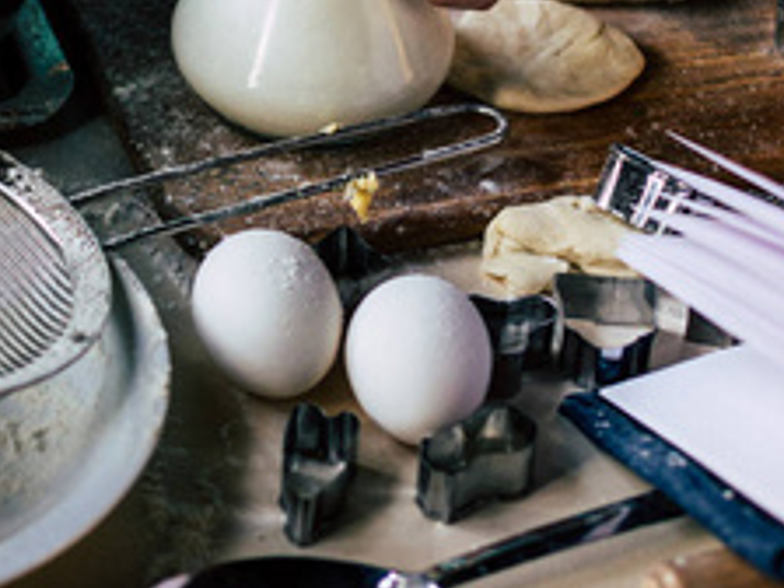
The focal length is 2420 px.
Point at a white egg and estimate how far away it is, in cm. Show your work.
Position in the image: (418, 355)
Edge pixels: (414, 274), (418, 442)
Span in the image = sqrt((418 - 414)^2 + (442 - 274)^2) = 168 px
Actual span: about 5.4 cm
Depth = focal length * actual span / span in the image = 2420 * 5.4 / 168 = 77.8 cm
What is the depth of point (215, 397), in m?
0.819
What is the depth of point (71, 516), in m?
0.742
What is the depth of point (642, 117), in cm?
93.1
